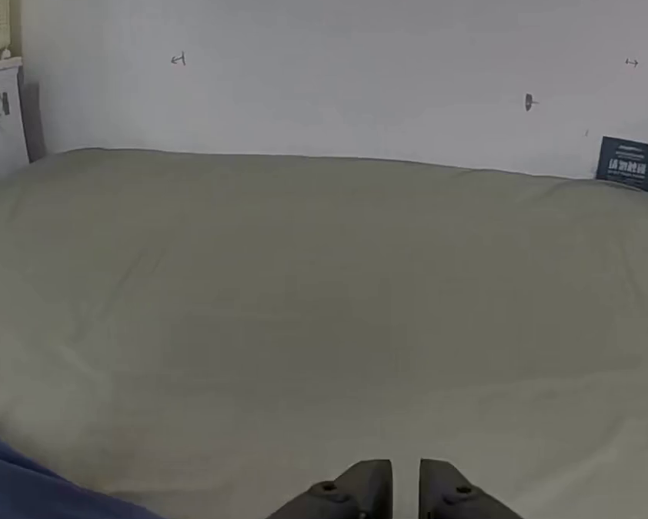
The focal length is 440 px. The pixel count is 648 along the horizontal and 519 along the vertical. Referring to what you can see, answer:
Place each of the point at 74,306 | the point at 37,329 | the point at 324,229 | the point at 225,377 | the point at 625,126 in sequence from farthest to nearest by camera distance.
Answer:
the point at 625,126
the point at 324,229
the point at 74,306
the point at 37,329
the point at 225,377

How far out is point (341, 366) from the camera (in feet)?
1.25

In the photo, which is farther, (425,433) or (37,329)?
(37,329)

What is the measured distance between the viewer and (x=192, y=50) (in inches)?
44.90

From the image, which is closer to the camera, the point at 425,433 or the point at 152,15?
the point at 425,433

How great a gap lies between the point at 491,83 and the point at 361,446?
0.99 meters

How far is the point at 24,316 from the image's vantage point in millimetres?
457

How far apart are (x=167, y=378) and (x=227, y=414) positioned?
76 mm

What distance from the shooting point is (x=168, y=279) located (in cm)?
52.5

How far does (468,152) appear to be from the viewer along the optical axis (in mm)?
1088

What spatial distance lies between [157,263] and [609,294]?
590 millimetres

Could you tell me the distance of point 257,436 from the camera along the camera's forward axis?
314 millimetres

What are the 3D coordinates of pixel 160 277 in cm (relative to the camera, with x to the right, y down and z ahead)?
(-20.7, 2.1, 53.4)

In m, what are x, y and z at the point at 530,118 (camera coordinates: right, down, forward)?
(0.523, -0.375, 1.008)

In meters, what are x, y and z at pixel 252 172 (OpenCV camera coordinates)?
(-0.165, -0.198, 0.984)

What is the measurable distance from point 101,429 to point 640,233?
0.83 metres

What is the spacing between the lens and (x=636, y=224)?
67.2 centimetres

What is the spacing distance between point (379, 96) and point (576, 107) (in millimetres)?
523

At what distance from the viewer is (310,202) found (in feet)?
2.53

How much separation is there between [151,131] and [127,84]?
0.566 ft

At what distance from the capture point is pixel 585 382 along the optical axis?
1.109 feet

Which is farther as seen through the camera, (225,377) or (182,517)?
(225,377)

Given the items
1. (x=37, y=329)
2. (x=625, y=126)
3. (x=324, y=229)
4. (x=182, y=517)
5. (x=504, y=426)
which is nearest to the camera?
(x=182, y=517)
